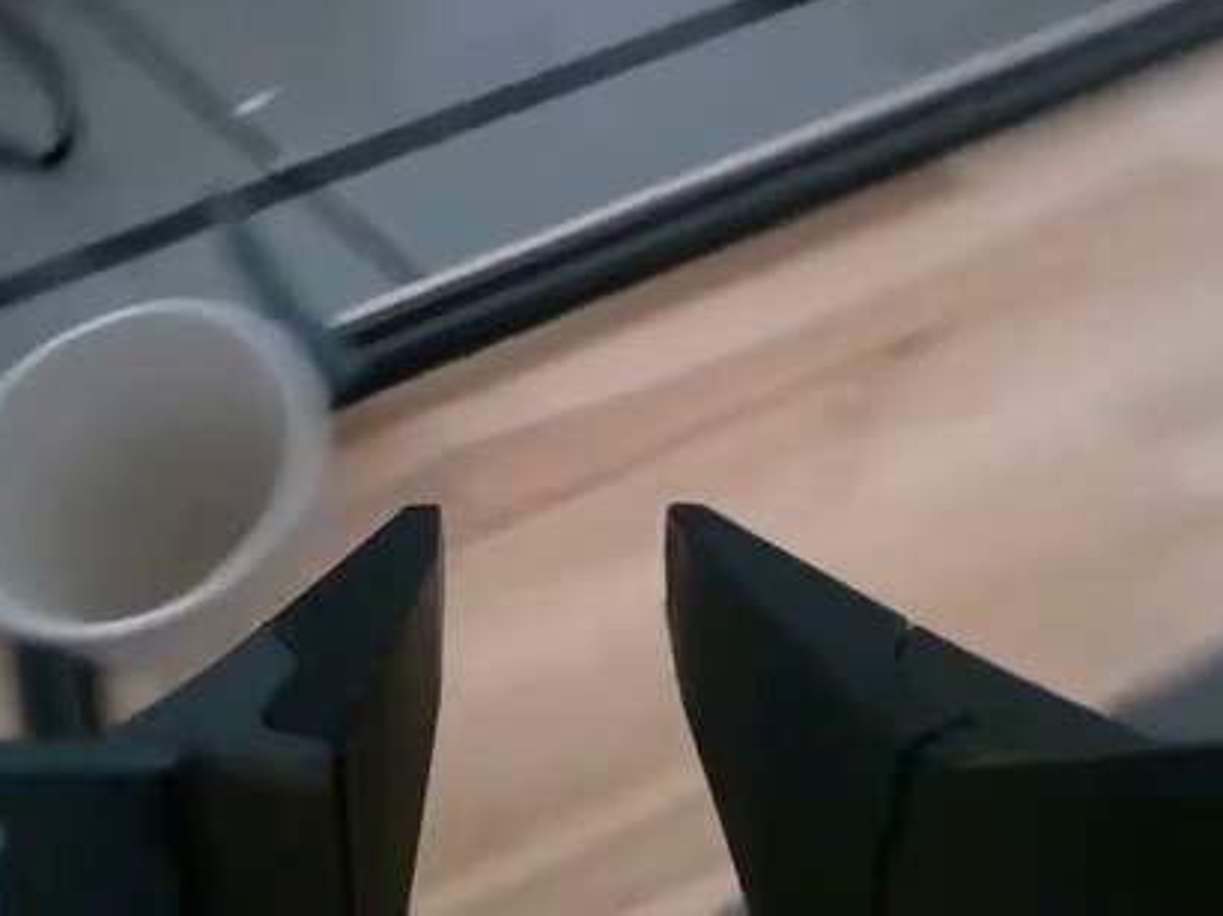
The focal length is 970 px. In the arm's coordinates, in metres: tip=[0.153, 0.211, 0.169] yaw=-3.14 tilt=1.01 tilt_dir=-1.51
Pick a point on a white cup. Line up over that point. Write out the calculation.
White cup: at (123, 472)
Going straight down, the gripper lands at: (583, 879)
Offset right in the image ≈ -0.109 m
Offset up in the image ≈ 0.080 m
Image right, in the arm's axes = (cos(yaw), sin(yaw)) = (cos(-3.14), sin(-3.14)) = (-1.000, -0.002)
Image up, in the arm's axes = (-sin(yaw), cos(yaw)) = (0.002, -1.000)
Move = offset right * image right + offset up * image up = -0.109 * (-1.000, -0.002) + 0.080 * (0.002, -1.000) = (0.109, -0.080) m
New position = tip + move = (0.153, 0.211) + (0.109, -0.080) = (0.262, 0.131) m
Length of the move = sqrt(0.109^2 + (-0.080)^2) = 0.135 m
Lined up before moving (within 0.02 m)? 0.135 >= 0.02, so no
